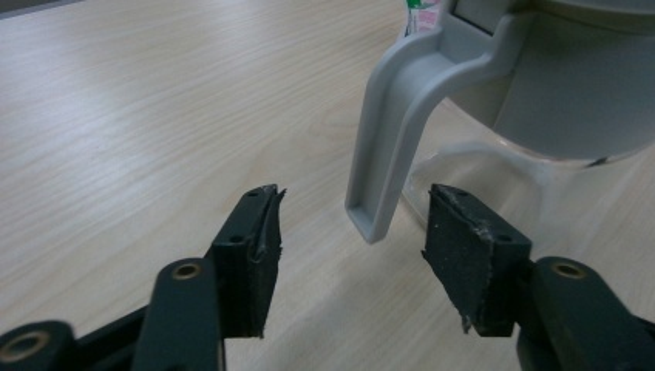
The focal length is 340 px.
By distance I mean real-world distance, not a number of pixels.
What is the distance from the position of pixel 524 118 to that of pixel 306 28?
26.0 cm

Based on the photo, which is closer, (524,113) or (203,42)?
(524,113)

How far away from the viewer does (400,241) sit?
15.8 cm

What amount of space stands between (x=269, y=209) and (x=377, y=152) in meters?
0.050

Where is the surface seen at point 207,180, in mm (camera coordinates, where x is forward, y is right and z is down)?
(183, -66, -3)

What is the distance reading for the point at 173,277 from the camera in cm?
6.6

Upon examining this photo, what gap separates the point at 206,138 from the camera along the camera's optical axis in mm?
206

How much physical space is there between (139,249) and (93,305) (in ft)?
0.092

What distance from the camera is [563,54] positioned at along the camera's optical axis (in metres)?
0.087

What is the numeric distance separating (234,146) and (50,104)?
141 mm

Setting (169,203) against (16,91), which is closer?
(169,203)

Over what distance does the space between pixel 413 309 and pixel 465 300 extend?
6.1 cm

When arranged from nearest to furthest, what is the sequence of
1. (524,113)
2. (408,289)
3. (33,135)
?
1. (524,113)
2. (408,289)
3. (33,135)

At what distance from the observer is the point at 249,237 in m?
0.074

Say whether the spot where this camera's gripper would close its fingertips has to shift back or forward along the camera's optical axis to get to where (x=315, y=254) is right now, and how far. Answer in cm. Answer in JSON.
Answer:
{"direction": "forward", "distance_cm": 4.0}

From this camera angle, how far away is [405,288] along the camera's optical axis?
0.143 metres

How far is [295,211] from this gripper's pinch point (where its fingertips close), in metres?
0.062

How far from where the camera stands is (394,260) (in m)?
0.151

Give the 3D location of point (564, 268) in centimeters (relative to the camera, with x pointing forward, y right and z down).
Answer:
(6.4, 4.6, 1.6)

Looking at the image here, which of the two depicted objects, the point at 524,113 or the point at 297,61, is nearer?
the point at 524,113

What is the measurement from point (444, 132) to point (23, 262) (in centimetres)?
22.8

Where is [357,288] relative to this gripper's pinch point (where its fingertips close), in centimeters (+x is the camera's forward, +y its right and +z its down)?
(2.9, 0.3, 3.6)

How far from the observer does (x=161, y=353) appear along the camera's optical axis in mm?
49

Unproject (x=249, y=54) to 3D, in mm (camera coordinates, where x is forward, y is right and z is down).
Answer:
(278, -65, -109)

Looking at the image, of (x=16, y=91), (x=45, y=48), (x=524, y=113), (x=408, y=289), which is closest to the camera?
(x=524, y=113)

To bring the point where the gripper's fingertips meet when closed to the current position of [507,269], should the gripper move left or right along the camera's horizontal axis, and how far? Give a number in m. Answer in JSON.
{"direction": "right", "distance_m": 0.028}

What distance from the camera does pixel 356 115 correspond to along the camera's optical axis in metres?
0.222
